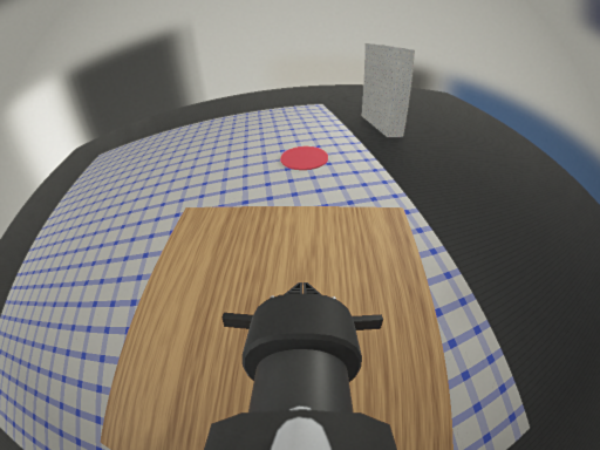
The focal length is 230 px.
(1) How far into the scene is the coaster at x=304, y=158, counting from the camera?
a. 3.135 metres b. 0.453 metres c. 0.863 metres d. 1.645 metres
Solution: b. 0.453 metres
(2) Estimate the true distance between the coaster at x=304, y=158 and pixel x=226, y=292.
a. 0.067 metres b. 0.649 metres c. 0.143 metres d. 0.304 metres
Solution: d. 0.304 metres
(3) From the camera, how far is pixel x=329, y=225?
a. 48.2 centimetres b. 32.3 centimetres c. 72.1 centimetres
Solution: b. 32.3 centimetres
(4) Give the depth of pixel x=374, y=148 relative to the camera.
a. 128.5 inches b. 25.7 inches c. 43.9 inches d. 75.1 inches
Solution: d. 75.1 inches
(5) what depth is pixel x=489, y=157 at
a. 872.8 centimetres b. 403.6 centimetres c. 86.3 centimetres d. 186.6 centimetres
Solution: d. 186.6 centimetres
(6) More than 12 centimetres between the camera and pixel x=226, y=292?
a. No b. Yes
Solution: b. Yes
